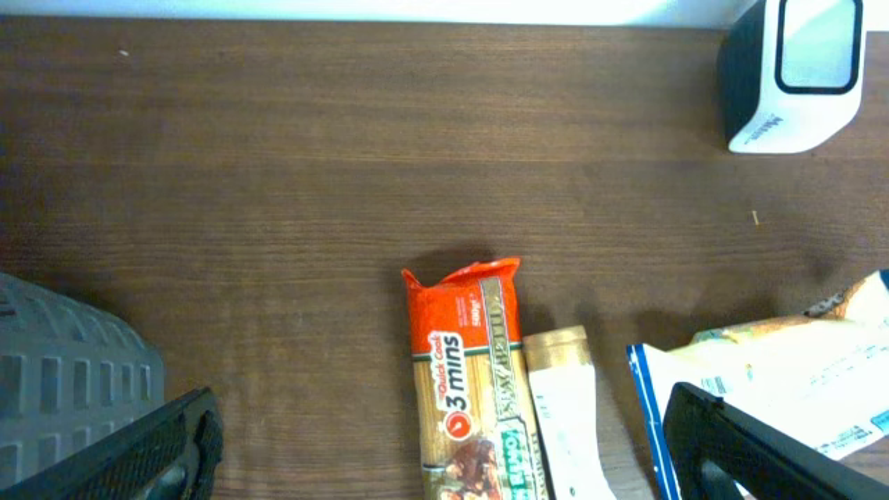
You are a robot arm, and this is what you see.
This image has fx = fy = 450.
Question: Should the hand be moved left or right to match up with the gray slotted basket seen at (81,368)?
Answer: left

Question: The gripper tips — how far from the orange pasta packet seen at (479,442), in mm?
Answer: roughly 240 mm

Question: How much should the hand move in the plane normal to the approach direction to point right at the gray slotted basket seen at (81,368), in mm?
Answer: 193 mm to the left, 88 mm down

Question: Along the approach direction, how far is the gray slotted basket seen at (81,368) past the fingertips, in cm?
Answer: roughly 11.4 cm

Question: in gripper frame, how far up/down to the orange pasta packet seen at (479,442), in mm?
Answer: 185 mm down

